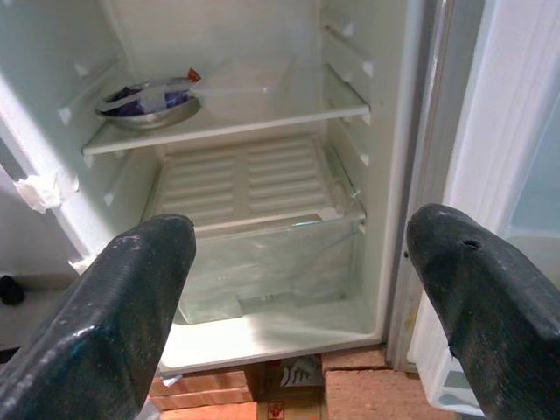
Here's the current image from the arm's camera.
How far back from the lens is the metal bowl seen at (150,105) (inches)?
18.8 in
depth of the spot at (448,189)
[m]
0.343 m
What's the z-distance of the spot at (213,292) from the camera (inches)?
25.6 in
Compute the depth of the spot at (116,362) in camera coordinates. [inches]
2.4 in
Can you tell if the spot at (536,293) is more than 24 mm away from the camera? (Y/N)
Y
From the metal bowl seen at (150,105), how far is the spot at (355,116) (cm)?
28.6 cm
